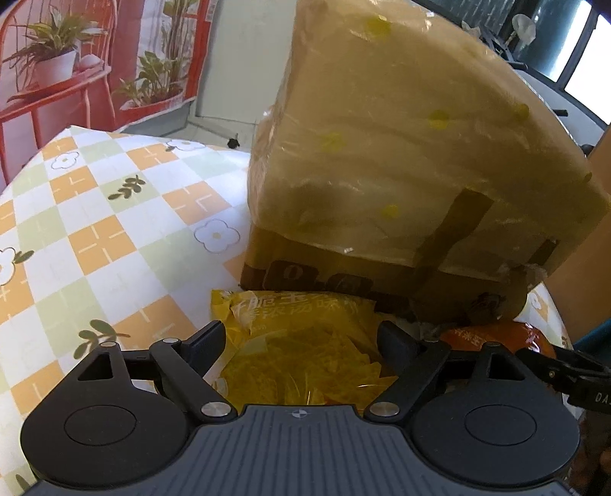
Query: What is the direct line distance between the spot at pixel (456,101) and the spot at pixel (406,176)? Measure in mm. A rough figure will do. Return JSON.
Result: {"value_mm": 49}
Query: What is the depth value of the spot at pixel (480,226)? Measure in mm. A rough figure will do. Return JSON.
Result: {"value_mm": 159}
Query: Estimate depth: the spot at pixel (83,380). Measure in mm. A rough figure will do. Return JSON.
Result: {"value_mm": 62}
